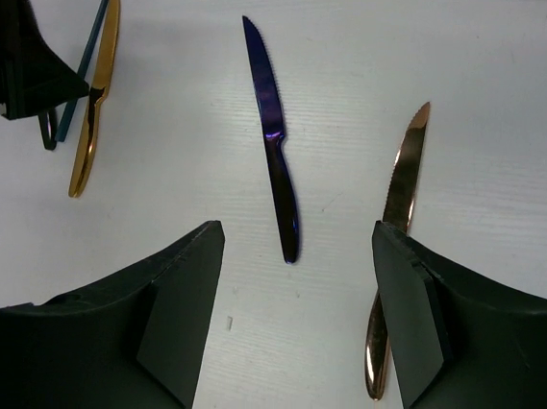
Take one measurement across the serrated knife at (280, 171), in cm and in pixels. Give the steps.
Physical span ≈ 20.0 cm
Edges: (255, 26), (296, 261)
Span in pixels = sqrt((296 - 255)^2 + (261 - 26)^2) = 239 px
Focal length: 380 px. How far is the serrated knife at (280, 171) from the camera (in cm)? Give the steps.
Depth = focal length * physical span / span in pixels = 380 * 20.0 / 239 = 31.8 cm
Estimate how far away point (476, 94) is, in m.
0.271
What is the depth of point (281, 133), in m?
0.307
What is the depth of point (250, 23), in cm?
32.7
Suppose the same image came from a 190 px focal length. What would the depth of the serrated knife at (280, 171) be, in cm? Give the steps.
Depth = focal length * physical span / span in pixels = 190 * 20.0 / 239 = 15.9 cm
